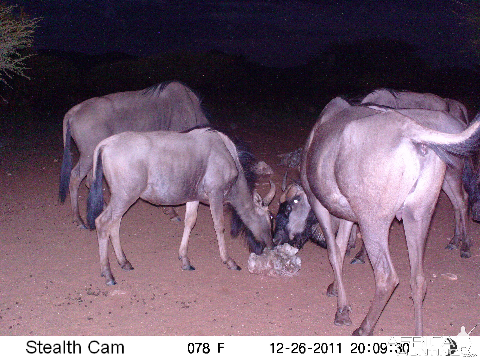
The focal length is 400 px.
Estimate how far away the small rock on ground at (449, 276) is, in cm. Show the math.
Edge pixels: (441, 274), (457, 278)
Actual size ≈ 19.6 cm
Size in the image = √((457 - 441)² + (278 - 274)²) = 16 px
Depth = focal length × actual size / size in the image = 400 × 19.6 / 16 = 490.0 cm
